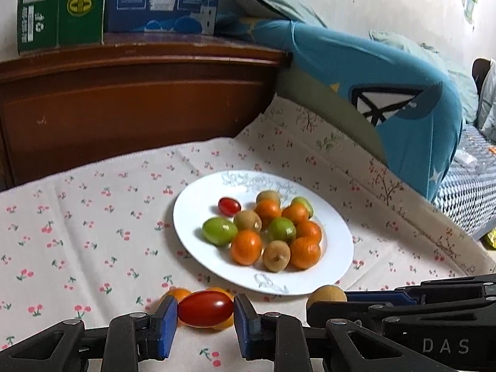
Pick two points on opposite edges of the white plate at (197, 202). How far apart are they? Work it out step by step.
Actual span ~ 20.1 cm
Edge pixels: (175, 201), (350, 263)
Apparent span = sqrt((350 - 175)**2 + (263 - 201)**2) = 186 px
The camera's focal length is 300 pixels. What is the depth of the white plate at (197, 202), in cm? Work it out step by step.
Depth = focal length * actual span / apparent span = 300 * 20.1 / 186 = 32.4 cm
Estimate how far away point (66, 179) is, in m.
0.361
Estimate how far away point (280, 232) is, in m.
0.298
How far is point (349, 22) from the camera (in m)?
0.841
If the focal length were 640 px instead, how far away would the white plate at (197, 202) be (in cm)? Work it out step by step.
Depth = focal length * actual span / apparent span = 640 * 20.1 / 186 = 69.2 cm
